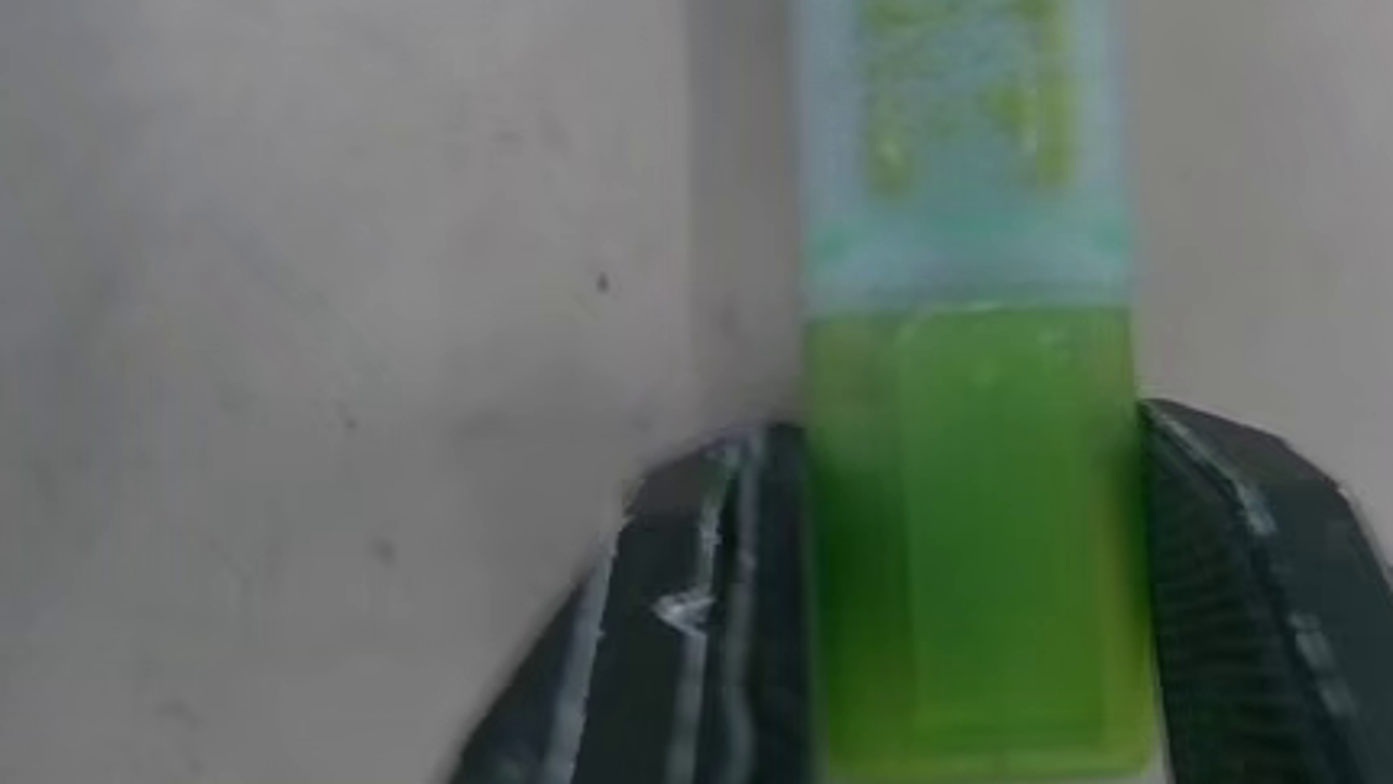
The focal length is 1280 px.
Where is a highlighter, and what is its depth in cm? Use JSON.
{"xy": [967, 192], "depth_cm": 9.2}
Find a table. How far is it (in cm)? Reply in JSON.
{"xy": [186, 192], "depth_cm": 10.0}
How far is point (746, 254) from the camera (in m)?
0.105
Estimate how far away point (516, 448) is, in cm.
10.1
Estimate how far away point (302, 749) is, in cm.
9.5
